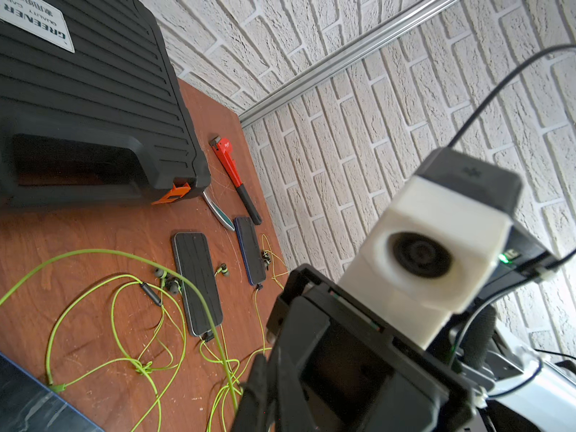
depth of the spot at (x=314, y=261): 78.7 cm
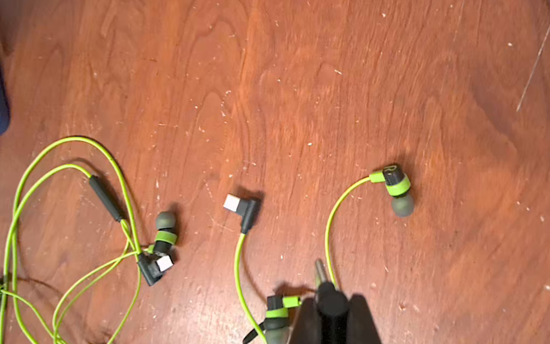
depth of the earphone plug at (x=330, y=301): 9.2 cm
